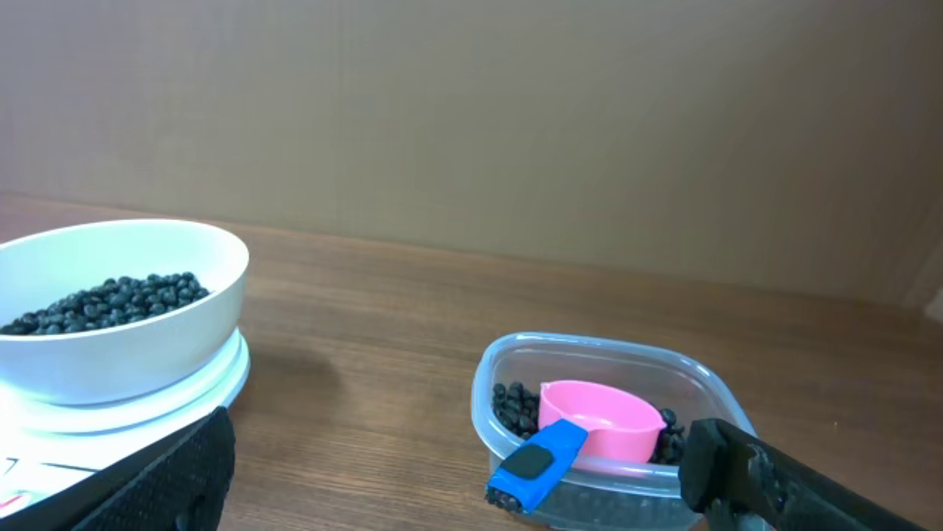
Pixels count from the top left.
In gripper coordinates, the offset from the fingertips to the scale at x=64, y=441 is 23.6 centimeters left, 13.8 centimeters down and 13.5 centimeters forward.
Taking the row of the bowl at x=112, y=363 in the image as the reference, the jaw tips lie below it.
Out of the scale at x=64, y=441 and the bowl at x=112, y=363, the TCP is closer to the bowl.
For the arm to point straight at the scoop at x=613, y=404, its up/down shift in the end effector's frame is 14.5 centimeters down.
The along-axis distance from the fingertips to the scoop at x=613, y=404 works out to 17.9 centimeters.
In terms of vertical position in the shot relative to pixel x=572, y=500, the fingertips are further up.
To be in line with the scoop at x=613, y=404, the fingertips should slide 9.7 centimeters right.
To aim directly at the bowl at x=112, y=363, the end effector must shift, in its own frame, down.
